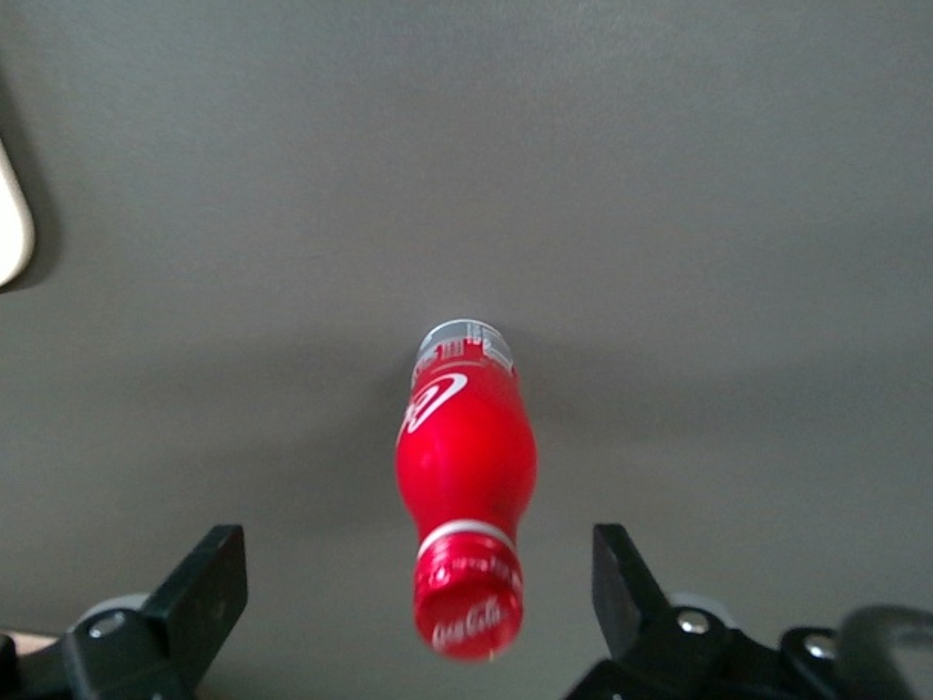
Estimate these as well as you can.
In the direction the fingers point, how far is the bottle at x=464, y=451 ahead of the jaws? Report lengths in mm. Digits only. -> 25
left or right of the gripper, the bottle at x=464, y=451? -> right
